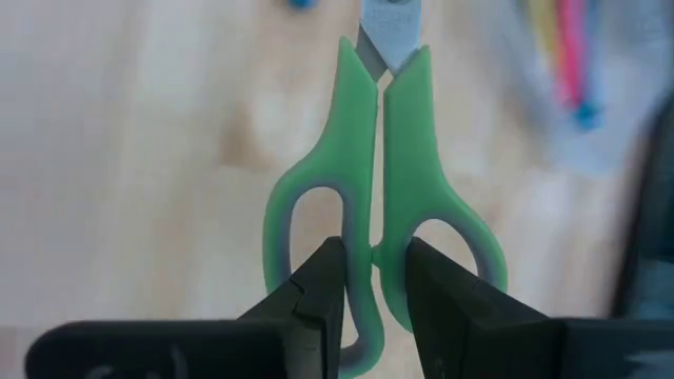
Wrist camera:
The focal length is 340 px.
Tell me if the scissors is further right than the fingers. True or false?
true
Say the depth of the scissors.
~94 mm
